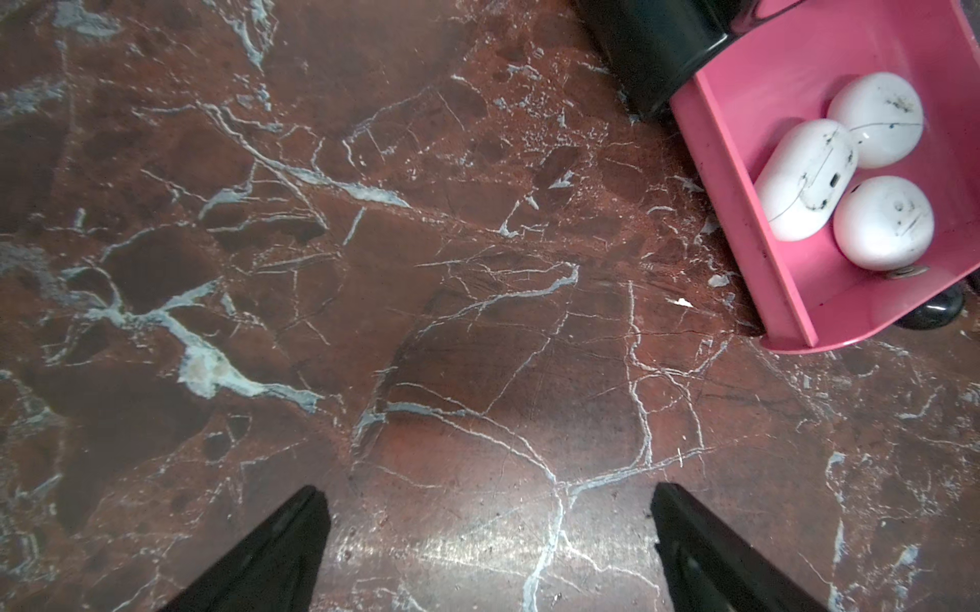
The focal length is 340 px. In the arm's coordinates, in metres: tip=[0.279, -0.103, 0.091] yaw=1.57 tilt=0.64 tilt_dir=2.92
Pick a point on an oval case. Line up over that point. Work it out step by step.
Oval case: at (806, 180)
Going straight down, the gripper lands at: (465, 436)
Offset right in the image: about 0.169 m
Offset up in the image: about 0.119 m
Image right, in the arm's axes = (cos(yaw), sin(yaw)) = (cos(1.57), sin(1.57)) = (0.001, 1.000)
Image up, in the arm's axes = (-sin(yaw), cos(yaw)) = (-1.000, 0.001)
Move = offset right * image right + offset up * image up = 0.169 * (0.001, 1.000) + 0.119 * (-1.000, 0.001) = (-0.119, 0.169) m
Target = tip + move = (0.279, -0.103) + (-0.119, 0.169) = (0.160, 0.066) m
Distance to move = sqrt((-0.119)^2 + 0.169^2) = 0.207 m
Lined up to begin with (within 0.02 m)? 0.207 >= 0.02, so no
